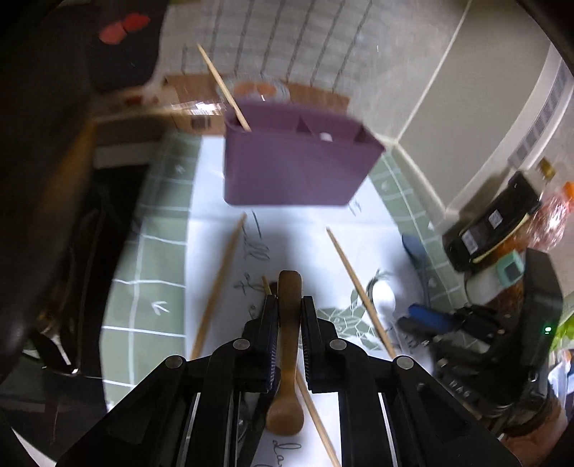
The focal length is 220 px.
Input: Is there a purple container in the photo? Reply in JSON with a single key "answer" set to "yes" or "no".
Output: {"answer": "yes"}
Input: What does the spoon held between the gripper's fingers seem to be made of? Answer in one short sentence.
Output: It seems to be made of wood.
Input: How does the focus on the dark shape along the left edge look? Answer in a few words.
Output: Blurry and out of focus
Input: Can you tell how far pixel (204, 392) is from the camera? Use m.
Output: Its depth is about 0.05m.
